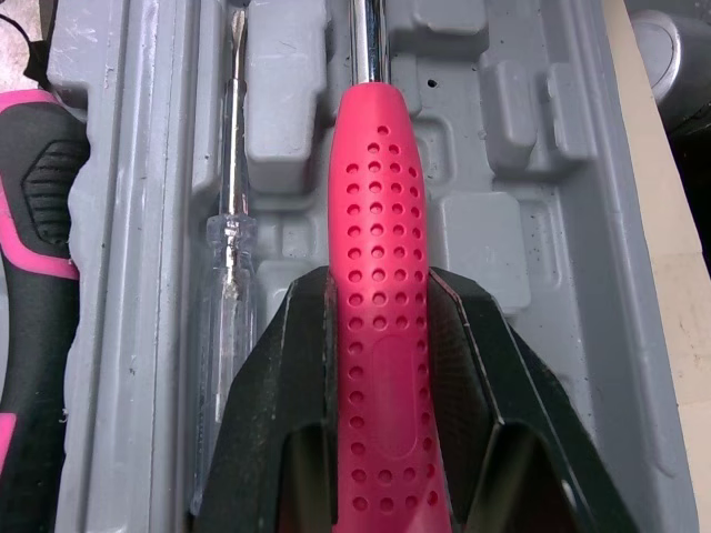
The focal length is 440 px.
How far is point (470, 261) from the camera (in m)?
0.102
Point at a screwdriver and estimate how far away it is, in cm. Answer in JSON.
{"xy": [391, 472], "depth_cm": 8.3}
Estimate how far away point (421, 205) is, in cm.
9.9
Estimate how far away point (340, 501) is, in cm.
8.2
